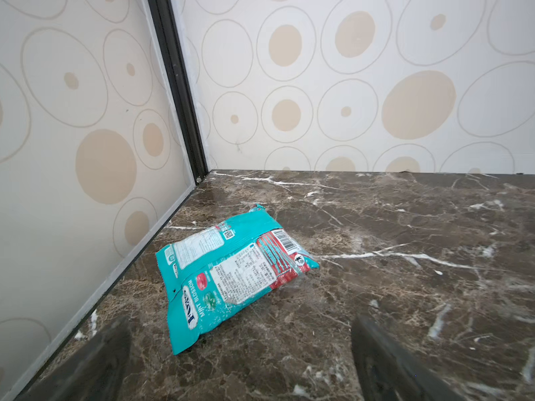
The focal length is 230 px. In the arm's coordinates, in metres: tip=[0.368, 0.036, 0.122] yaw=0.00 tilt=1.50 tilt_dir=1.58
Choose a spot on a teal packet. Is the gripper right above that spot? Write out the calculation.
Teal packet: at (227, 265)
Going straight down, the gripper lands: below the picture
Gap right in the picture ≈ -0.027 m
Gap up in the picture ≈ 0.125 m
Picture right, in the arm's axes = (cos(yaw), sin(yaw)) = (cos(0.00), sin(0.00)) = (1.000, 0.000)
Picture up, in the arm's axes = (-sin(yaw), cos(yaw)) = (0.000, 1.000)
Move = gap right × picture right + gap up × picture up = -0.027 × (1.000, 0.000) + 0.125 × (0.000, 1.000) = (-0.027, 0.125) m
Target = tip + move = (0.368, 0.036) + (-0.027, 0.125) = (0.341, 0.161) m
Distance to move = √((-0.027)² + 0.125²) = 0.128 m
Lined up (within 0.02 m)? 0.128 ≥ 0.02, so no
